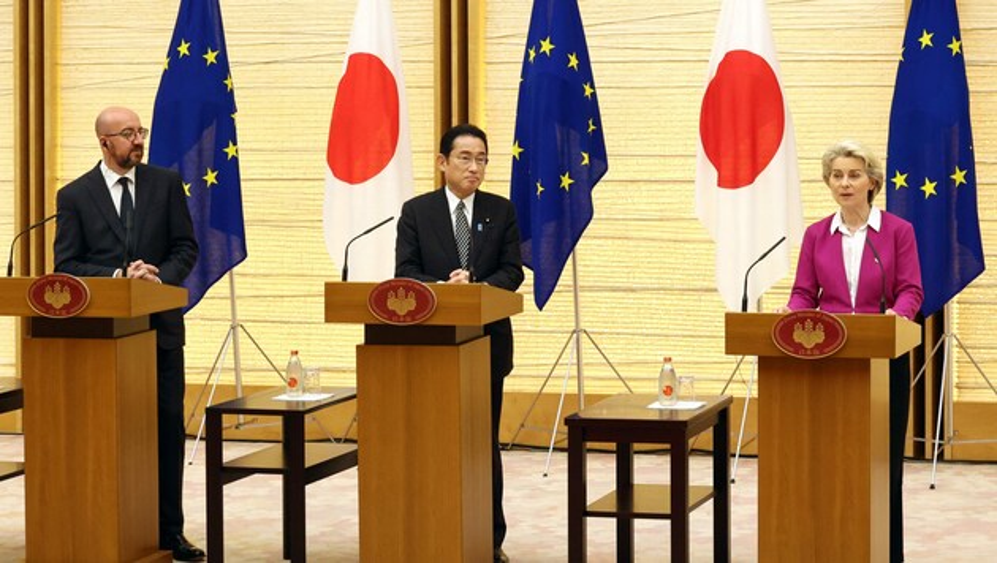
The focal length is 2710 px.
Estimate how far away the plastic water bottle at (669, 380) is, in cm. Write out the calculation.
Edges: (668, 356), (668, 405)
True span ≈ 17.1 cm
Span in the image = 405 − 356 = 49 px
Depth = focal length × true span / span in the image = 2710 × 17.1 / 49 = 945.7 cm
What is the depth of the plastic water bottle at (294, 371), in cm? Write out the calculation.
Edges: (294, 349), (294, 393)
True span ≈ 17.0 cm
Span in the image = 393 − 349 = 44 px
Depth = focal length × true span / span in the image = 2710 × 17.0 / 44 = 1047.0 cm
